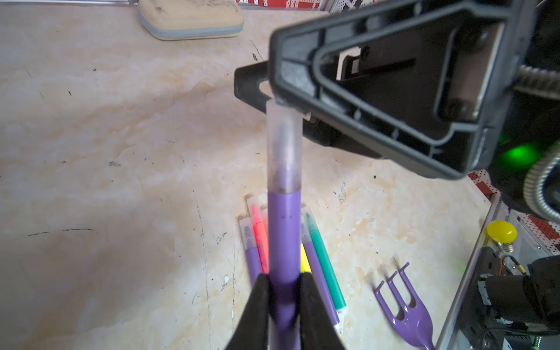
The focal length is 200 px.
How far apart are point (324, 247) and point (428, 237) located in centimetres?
23.9

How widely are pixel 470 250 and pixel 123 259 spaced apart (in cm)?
58.2

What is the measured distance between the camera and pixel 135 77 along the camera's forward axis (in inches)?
11.70

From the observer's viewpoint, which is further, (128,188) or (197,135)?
(197,135)

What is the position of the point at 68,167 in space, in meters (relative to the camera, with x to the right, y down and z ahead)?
(-0.235, -0.008, 0.222)

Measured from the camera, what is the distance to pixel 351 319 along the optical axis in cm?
25.7

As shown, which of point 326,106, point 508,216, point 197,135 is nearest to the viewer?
point 326,106

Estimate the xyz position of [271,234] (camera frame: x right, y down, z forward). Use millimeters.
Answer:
(-3, 23, 83)

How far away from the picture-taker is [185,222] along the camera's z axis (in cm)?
23.8

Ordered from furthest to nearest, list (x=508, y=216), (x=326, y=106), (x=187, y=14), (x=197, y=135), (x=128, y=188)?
(x=508, y=216), (x=187, y=14), (x=197, y=135), (x=128, y=188), (x=326, y=106)

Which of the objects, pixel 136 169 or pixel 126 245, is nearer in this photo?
pixel 126 245

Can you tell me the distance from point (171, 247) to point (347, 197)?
0.268 meters

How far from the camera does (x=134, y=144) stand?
0.256 m

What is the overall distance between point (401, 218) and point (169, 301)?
375mm

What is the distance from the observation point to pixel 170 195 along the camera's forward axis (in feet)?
0.805

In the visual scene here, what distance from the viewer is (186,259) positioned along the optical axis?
22.3 centimetres

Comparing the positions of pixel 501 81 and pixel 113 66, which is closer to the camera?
pixel 501 81

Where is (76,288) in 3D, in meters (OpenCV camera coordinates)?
(-0.187, 0.097, 0.184)

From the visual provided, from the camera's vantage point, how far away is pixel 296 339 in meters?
0.085

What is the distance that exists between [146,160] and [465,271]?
21.99 inches

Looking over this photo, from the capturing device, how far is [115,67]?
29.3 cm

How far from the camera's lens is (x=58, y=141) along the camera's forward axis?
229mm

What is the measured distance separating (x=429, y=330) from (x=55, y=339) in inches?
16.55
